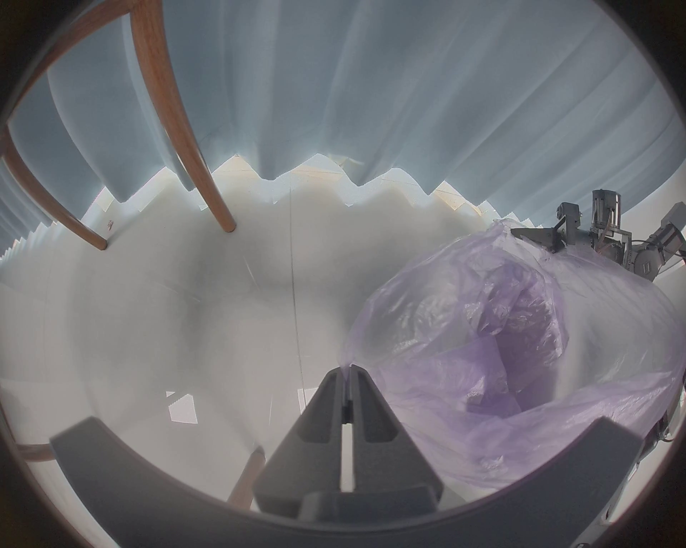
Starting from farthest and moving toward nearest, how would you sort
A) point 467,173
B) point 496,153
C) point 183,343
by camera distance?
1. point 467,173
2. point 496,153
3. point 183,343

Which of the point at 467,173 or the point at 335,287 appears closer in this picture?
the point at 335,287

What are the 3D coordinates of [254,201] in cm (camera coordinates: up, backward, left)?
(15.5, -35.1, 18.7)

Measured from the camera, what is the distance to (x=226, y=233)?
31.3cm

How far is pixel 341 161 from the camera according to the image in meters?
0.377

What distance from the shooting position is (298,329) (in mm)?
296

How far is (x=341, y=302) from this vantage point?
0.334 m

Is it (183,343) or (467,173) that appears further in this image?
(467,173)

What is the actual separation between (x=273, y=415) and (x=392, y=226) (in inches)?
17.69

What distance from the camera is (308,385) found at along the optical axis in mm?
269

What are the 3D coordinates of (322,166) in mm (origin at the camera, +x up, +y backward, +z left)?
(274, -424, 54)

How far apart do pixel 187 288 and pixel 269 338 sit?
17.2 cm

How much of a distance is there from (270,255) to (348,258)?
149 mm

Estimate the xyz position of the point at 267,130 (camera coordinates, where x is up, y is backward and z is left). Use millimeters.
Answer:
(221, -225, 117)

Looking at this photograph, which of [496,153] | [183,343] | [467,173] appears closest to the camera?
[183,343]

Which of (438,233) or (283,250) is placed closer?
(283,250)

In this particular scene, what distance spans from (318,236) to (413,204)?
0.968 feet

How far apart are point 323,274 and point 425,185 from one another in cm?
36.3

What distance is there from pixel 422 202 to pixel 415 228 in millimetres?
114

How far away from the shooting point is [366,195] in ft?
1.439

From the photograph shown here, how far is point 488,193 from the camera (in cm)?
45.3

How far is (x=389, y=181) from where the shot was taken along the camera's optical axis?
0.484 m

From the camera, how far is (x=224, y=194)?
336 mm
